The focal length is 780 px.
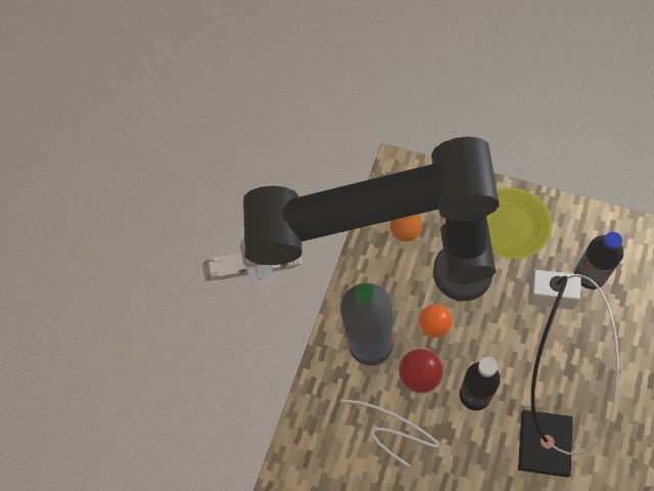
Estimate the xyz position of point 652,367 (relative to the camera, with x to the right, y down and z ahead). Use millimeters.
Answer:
(614, 230, 1465)

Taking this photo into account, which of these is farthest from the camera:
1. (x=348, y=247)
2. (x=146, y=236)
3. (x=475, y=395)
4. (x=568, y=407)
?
(x=146, y=236)

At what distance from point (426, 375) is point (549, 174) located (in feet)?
4.257

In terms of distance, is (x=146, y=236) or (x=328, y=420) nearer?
(x=328, y=420)

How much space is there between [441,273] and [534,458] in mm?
385

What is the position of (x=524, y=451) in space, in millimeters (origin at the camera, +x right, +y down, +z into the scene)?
(355, 370, 1396)

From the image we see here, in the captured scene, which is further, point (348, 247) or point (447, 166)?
point (348, 247)

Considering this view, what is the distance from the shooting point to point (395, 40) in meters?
2.757

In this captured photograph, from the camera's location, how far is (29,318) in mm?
2470

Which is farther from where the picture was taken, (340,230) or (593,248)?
(593,248)

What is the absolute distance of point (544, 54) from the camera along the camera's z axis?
268.2 cm

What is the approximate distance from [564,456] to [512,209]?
1.656ft

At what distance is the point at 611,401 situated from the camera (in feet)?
4.750

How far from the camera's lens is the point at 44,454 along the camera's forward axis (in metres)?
2.300

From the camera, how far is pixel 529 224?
5.223ft

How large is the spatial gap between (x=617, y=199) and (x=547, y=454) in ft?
4.243

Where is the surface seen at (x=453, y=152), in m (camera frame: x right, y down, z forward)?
(0.188, -0.138, 1.155)

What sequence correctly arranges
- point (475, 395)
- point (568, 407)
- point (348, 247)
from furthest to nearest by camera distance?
point (348, 247)
point (568, 407)
point (475, 395)

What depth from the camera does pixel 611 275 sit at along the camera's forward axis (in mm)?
1540

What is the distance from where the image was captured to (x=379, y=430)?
1459 millimetres

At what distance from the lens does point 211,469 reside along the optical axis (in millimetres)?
2243

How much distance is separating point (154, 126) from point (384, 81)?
0.815 meters

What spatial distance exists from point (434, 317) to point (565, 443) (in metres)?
0.323
